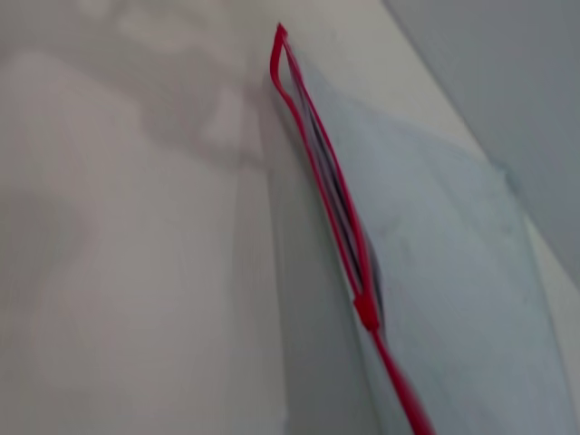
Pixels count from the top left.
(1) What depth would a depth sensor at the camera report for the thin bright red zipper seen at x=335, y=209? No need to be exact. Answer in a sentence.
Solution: The camera sees the thin bright red zipper seen at x=335, y=209 at a depth of 33 centimetres.
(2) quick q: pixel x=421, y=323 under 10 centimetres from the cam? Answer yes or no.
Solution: No.
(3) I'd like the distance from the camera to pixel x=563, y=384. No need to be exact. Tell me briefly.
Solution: Measured from the camera, pixel x=563, y=384 is 34 centimetres away.
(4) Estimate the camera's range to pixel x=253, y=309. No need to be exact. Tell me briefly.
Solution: In camera coordinates, pixel x=253, y=309 has a depth of 27 centimetres.
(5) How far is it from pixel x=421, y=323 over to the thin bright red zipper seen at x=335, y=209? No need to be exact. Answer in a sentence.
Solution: Going straight from pixel x=421, y=323 to the thin bright red zipper seen at x=335, y=209 covers 8 centimetres.
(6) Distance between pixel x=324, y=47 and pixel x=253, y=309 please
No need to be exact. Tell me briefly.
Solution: The Euclidean distance from pixel x=324, y=47 to pixel x=253, y=309 measures 24 centimetres.
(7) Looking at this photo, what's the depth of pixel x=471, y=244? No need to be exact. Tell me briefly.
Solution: The camera is separated from pixel x=471, y=244 by 37 centimetres.
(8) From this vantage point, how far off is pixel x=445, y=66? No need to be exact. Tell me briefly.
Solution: In camera coordinates, pixel x=445, y=66 has a depth of 47 centimetres.
